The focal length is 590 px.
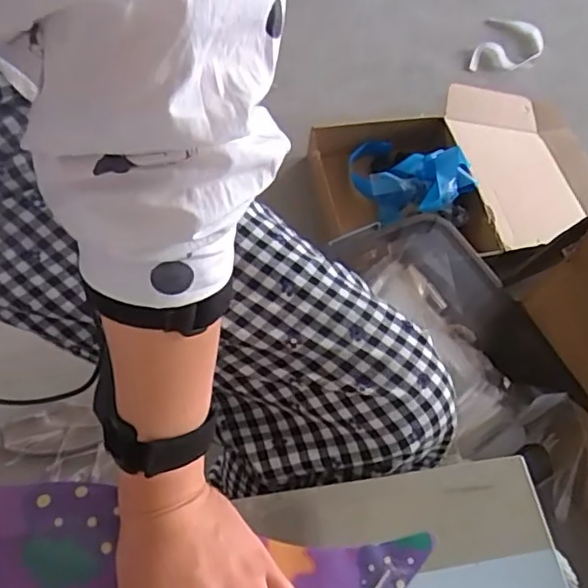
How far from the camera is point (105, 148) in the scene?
21.9cm

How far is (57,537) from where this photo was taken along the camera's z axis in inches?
14.79

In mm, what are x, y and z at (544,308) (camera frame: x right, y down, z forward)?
(329, 19, 776)

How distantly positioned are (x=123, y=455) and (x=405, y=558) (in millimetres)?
197

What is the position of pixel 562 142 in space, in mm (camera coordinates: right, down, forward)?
(566, -319, 1243)

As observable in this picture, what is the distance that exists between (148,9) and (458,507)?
14.16 inches

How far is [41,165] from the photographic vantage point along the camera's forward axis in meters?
0.251

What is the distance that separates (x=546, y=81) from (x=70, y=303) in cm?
138.6

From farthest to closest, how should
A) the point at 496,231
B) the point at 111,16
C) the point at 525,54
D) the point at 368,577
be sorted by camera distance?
the point at 525,54, the point at 496,231, the point at 368,577, the point at 111,16

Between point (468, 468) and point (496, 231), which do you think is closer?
point (468, 468)

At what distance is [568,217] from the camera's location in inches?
44.54

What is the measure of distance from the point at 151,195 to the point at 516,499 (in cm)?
33.2

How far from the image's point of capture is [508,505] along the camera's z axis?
16.08 inches

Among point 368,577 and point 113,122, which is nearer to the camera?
point 113,122

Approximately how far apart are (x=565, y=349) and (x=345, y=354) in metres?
0.483

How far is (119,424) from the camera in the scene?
327mm

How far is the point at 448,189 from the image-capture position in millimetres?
1037

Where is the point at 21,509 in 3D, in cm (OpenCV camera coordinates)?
(-17.6, 13.9, 38.1)

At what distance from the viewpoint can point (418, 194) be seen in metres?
1.075

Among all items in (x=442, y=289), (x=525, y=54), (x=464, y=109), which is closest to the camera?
(x=442, y=289)

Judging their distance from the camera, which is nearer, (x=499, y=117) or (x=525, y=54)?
(x=499, y=117)

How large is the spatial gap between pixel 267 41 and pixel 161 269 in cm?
10.6

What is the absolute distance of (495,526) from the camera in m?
0.397
